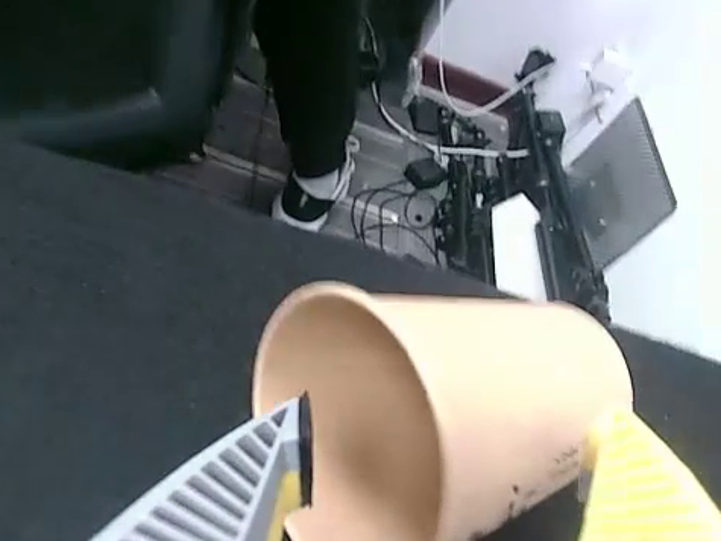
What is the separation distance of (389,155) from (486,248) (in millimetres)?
343

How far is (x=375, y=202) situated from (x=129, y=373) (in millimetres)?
1344

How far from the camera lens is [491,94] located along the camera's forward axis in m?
1.761

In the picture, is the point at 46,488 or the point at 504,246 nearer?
the point at 46,488

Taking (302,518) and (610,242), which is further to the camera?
(610,242)

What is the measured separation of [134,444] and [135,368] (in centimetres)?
2.2

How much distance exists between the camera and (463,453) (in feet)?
0.455

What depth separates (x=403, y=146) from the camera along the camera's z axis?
1661 millimetres

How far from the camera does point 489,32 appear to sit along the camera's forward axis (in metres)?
1.564

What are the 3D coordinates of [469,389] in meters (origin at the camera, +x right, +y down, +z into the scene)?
(0.023, 0.025, 0.146)

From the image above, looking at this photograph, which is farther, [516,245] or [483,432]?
[516,245]

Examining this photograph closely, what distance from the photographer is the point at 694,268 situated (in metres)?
0.971

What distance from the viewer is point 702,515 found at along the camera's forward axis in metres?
0.097

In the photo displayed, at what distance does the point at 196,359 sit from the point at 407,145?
1.522m

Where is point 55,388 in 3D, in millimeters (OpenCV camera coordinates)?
(-79, 30, 176)

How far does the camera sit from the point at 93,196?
214mm

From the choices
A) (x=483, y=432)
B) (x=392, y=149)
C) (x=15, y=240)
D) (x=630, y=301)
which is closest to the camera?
(x=483, y=432)

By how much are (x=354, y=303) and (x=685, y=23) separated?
1.183 m

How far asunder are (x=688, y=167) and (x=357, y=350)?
1003 millimetres

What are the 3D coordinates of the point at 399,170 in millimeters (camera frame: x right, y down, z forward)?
(91, -230, 1611)

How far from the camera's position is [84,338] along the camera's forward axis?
18.7 cm

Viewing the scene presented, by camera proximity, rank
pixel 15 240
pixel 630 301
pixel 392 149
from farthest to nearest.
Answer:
pixel 392 149, pixel 630 301, pixel 15 240

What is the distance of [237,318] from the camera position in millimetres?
210
